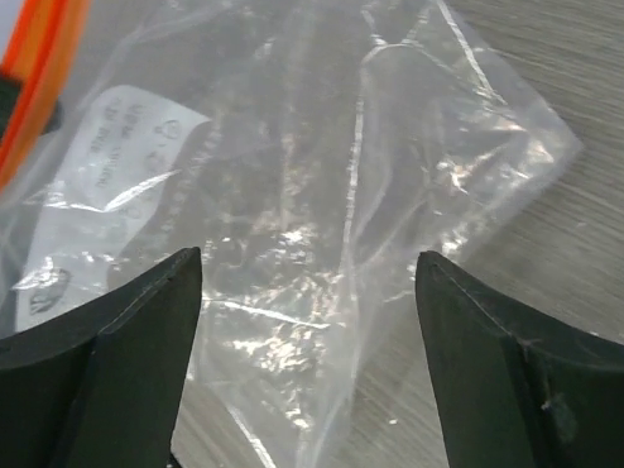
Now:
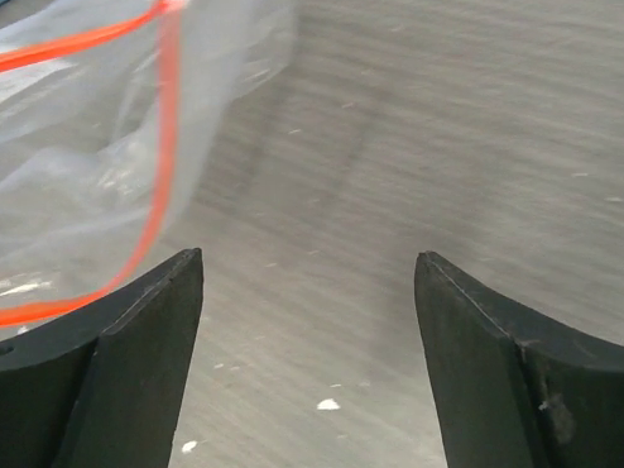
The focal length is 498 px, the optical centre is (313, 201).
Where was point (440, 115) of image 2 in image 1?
out of view
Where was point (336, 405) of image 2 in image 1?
hidden
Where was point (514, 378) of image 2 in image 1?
on the gripper
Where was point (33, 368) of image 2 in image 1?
on the gripper
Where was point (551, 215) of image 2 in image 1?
out of view
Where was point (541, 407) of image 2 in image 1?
on the gripper
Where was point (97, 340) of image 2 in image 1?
on the gripper
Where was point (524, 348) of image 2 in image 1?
on the gripper
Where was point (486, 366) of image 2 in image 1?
on the gripper
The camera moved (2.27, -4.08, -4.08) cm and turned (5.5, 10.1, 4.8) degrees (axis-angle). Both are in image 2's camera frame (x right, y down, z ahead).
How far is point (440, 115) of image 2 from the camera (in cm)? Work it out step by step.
Match in image 1: out of view, so can't triangulate
Estimated depth ≈ 31.9 cm
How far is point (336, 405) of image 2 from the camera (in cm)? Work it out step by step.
Match in image 1: hidden, so can't triangulate
Estimated depth ≈ 30.4 cm
